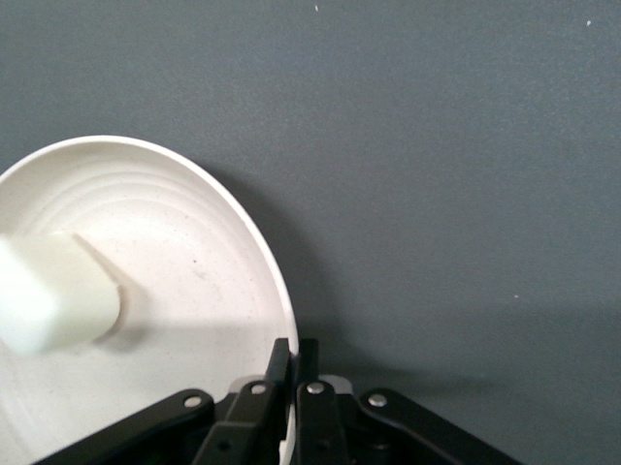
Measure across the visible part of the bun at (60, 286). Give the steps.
Physical size ~ 5.6 cm
Endpoints: (60, 235), (60, 349)
Size in pixels = 349 - 235 = 114 px
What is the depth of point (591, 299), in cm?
15.1
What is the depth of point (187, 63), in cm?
18.6
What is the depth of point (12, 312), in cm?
16.1
